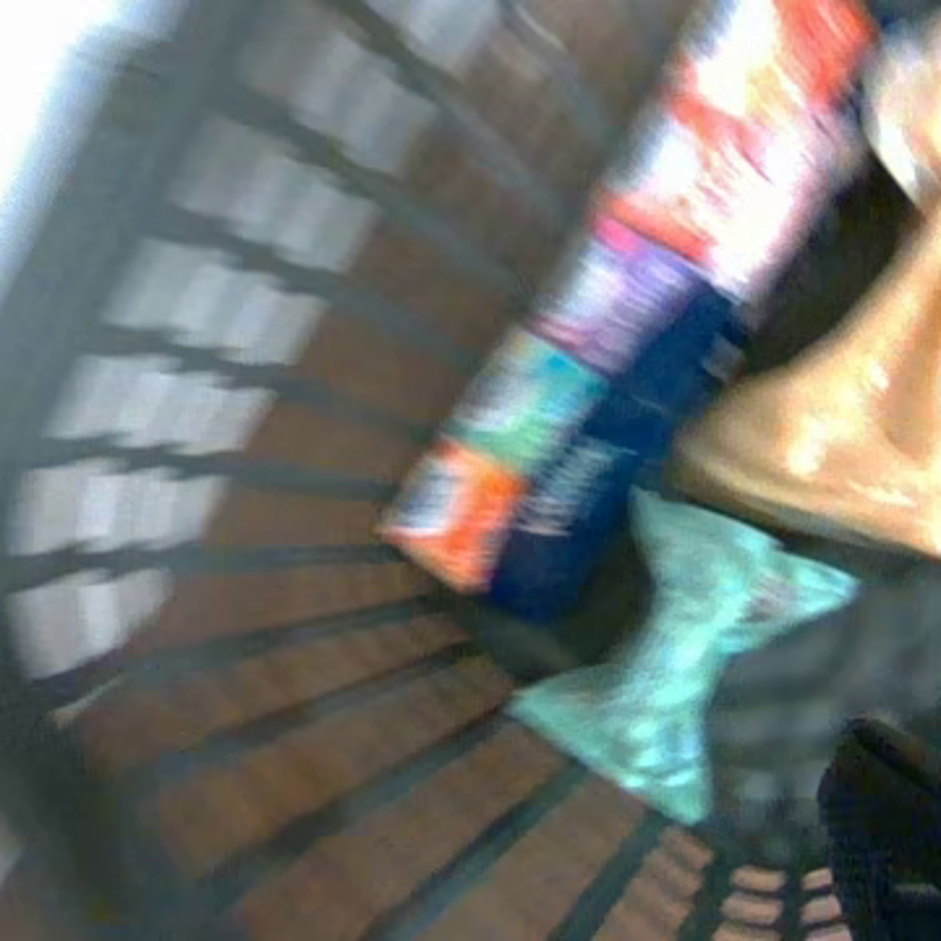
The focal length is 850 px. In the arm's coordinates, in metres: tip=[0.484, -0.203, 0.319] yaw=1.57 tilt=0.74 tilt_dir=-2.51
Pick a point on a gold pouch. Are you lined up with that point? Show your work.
Gold pouch: at (934, 416)
Where the gripper would land if it went straight down: (747, 635)
Gap right in the image: about 0.069 m
Gap up in the image: about 0.080 m
Image right, in the arm's axes = (cos(yaw), sin(yaw)) = (cos(1.57), sin(1.57)) = (0.001, 1.000)
Image up, in the arm's axes = (-sin(yaw), cos(yaw)) = (-1.000, 0.001)
Move = gap right * image right + gap up * image up = 0.069 * (0.001, 1.000) + 0.080 * (-1.000, 0.001) = (-0.080, 0.069) m
New position = tip + move = (0.484, -0.203) + (-0.080, 0.069) = (0.404, -0.134) m
Distance to move = sqrt((-0.080)^2 + 0.069^2) = 0.106 m
Lined up (within 0.02 m)? 0.106 >= 0.02, so no
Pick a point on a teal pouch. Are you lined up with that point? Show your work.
Teal pouch: at (686, 652)
Where the gripper would land if it went straight down: (747, 635)
Gap right in the image: about -0.023 m
Gap up in the image: about -0.007 m
Image right, in the arm's axes = (cos(yaw), sin(yaw)) = (cos(1.57), sin(1.57)) = (0.001, 1.000)
Image up, in the arm's axes = (-sin(yaw), cos(yaw)) = (-1.000, 0.001)
Move = gap right * image right + gap up * image up = -0.023 * (0.001, 1.000) + (-0.007) * (-1.000, 0.001) = (0.007, -0.023) m
New position = tip + move = (0.484, -0.203) + (0.007, -0.023) = (0.491, -0.226) m
Distance to move = sqrt(0.007^2 + (-0.023)^2) = 0.024 m
Lined up (within 0.02 m)? 0.024 >= 0.02, so no
